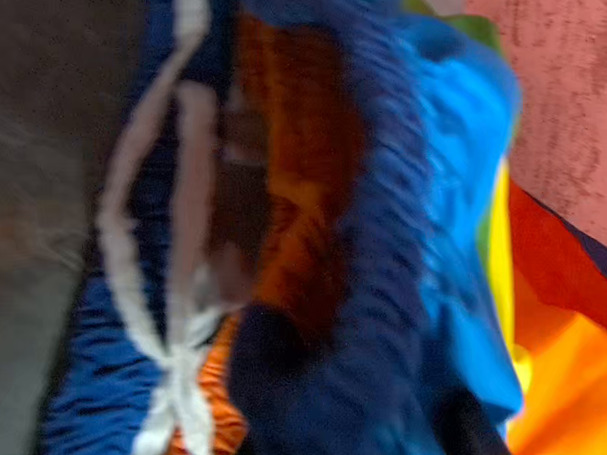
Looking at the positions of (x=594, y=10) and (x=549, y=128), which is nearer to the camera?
(x=594, y=10)

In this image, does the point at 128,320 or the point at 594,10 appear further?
the point at 594,10

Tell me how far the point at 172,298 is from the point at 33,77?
0.053 metres

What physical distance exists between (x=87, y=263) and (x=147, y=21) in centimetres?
5.4

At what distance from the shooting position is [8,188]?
0.099 m

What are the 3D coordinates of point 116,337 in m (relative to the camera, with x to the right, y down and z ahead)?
(-0.042, 0.022, 0.122)

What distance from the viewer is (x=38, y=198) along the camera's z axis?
105mm

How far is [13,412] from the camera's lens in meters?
0.114

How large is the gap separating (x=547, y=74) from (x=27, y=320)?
47.0 cm

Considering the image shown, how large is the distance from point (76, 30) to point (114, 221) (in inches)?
1.54

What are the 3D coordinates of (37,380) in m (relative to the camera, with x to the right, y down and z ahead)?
(-0.055, 0.029, 0.117)

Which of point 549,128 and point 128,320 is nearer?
point 128,320

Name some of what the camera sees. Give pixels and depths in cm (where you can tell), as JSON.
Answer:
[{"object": "gathered blue waistband", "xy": [359, 244]}, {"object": "white drawstring", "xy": [182, 140], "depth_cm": 11.4}]

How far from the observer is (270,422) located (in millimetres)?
75

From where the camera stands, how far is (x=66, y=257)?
4.51 inches

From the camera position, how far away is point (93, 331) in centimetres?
12.0

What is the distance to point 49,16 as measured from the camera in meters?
0.096

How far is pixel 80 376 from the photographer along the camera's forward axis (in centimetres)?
12.1
